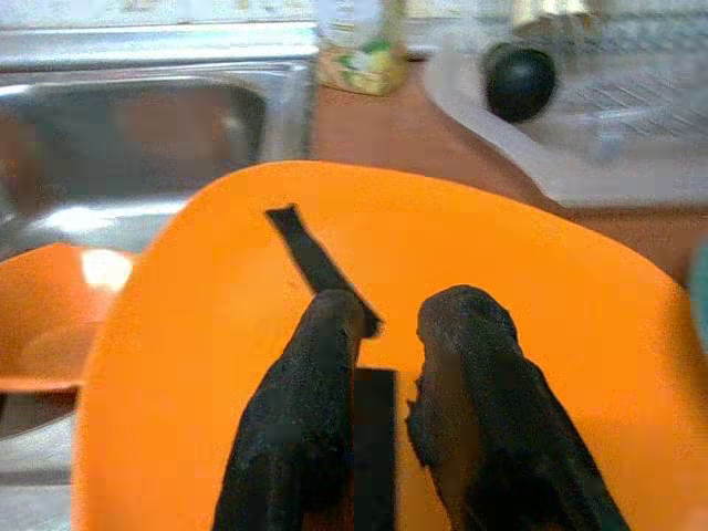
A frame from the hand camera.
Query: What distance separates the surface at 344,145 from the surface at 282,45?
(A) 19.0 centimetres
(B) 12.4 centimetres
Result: A
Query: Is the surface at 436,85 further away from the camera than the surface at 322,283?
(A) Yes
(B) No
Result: A
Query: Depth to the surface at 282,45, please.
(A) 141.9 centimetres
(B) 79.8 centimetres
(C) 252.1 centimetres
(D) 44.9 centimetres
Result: D
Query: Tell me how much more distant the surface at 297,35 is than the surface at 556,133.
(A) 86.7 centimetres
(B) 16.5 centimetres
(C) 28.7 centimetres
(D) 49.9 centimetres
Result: B
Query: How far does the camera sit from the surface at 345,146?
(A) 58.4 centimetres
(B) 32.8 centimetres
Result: B
